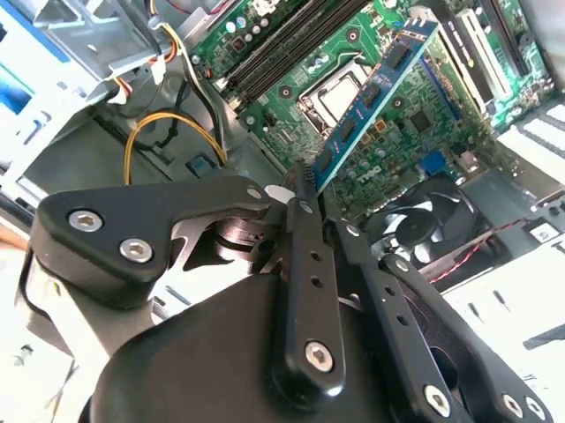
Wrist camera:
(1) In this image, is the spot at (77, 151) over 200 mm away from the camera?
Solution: Yes.
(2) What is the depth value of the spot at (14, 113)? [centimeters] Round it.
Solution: 18 cm.
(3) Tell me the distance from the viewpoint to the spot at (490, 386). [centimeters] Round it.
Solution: 8 cm.
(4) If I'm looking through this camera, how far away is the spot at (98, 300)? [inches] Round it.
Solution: 3 in.
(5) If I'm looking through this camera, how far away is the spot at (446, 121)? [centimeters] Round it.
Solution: 34 cm.
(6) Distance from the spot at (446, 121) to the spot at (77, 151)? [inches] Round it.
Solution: 13 in.
